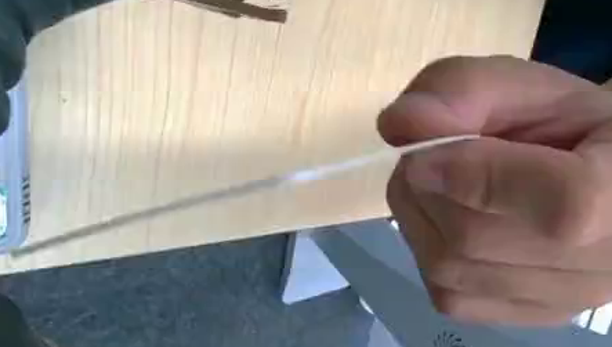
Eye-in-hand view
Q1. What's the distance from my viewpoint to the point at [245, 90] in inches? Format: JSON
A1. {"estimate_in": 14.8}

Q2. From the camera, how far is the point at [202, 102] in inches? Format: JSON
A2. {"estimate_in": 14.1}

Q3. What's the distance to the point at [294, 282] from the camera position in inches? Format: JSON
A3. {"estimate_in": 61.7}

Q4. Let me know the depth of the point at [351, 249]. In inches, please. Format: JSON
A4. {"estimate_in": 56.0}

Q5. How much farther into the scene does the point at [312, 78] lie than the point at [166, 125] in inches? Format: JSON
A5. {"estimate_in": 2.3}

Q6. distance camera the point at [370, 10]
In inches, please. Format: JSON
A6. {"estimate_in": 16.6}

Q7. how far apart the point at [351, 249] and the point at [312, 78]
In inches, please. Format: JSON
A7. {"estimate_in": 41.4}

